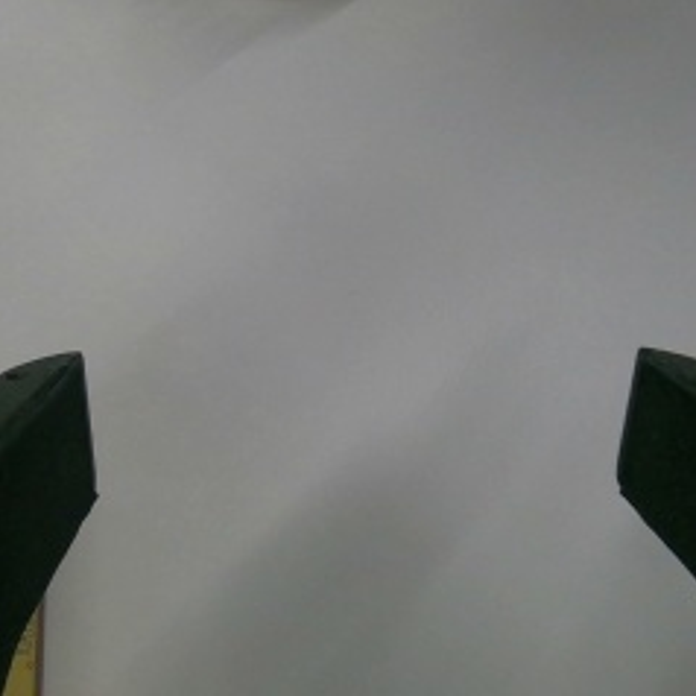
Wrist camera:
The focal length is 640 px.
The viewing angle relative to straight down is 31 deg.
